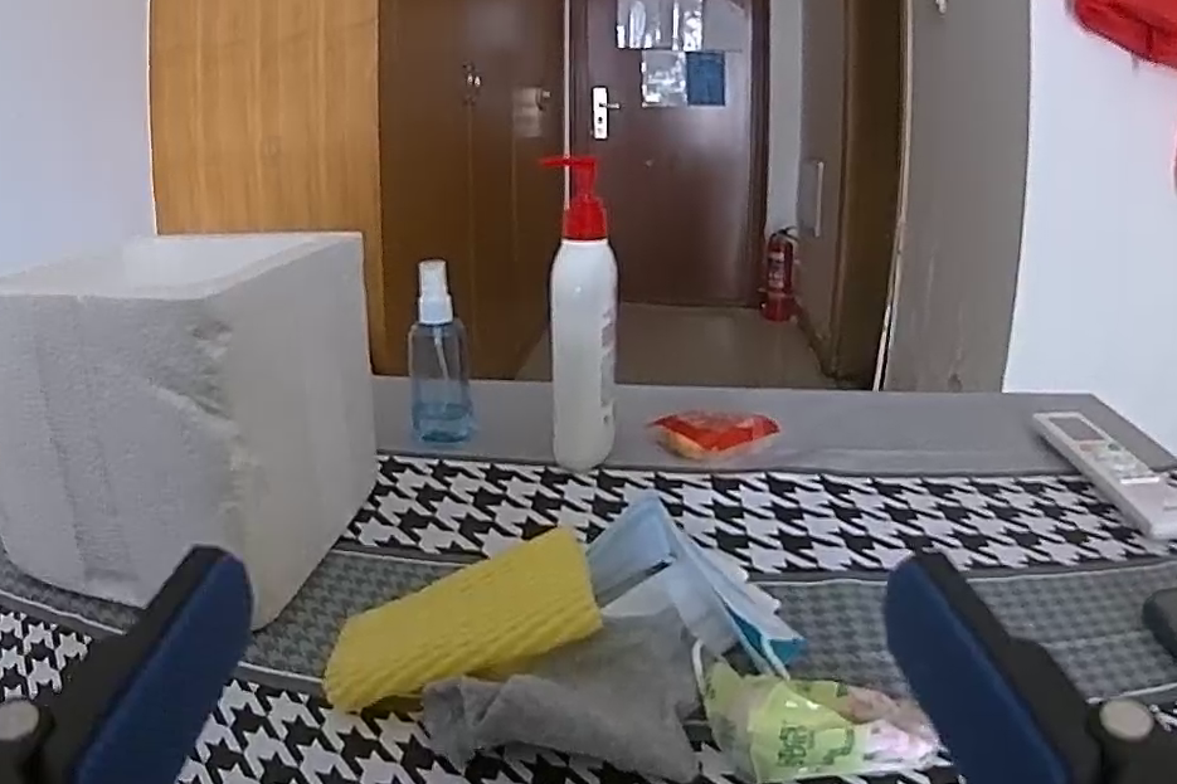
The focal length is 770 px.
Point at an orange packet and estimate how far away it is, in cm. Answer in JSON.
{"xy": [711, 432], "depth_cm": 50.6}
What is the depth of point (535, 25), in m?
3.06
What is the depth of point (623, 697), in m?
0.26
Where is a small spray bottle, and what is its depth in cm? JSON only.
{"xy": [438, 370], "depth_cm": 52.9}
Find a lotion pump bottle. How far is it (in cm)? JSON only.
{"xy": [585, 344], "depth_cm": 47.9}
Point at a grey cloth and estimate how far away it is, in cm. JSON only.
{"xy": [578, 705], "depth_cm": 23.2}
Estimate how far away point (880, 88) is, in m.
2.59
